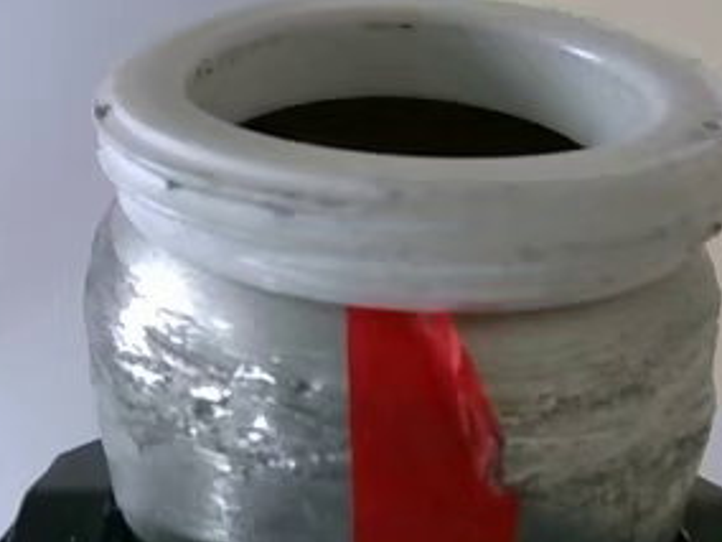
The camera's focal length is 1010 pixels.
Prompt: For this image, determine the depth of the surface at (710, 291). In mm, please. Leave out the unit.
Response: 68

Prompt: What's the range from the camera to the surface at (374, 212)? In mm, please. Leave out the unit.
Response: 55

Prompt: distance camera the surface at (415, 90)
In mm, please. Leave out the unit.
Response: 76

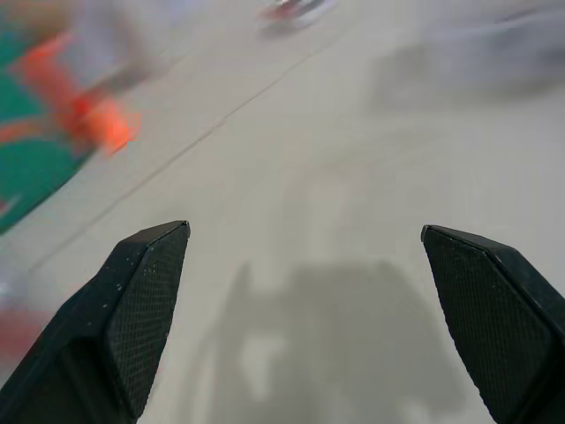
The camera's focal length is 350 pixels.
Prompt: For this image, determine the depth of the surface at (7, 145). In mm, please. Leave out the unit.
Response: 325

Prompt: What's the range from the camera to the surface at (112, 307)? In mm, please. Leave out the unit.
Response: 61

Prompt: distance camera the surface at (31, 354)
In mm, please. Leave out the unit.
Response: 55

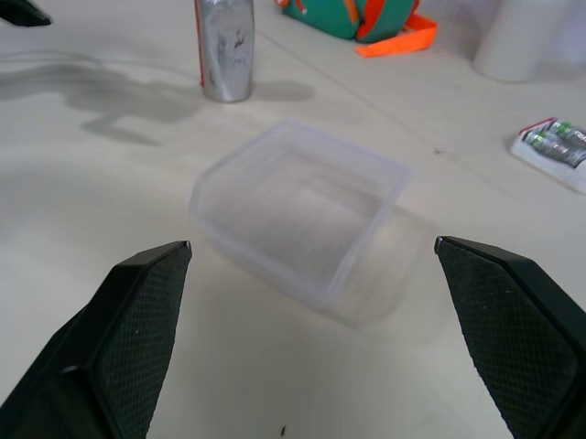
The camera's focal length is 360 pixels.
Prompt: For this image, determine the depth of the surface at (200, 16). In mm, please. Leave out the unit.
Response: 315

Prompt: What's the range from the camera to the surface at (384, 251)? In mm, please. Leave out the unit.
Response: 242

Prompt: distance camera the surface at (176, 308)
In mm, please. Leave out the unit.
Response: 91

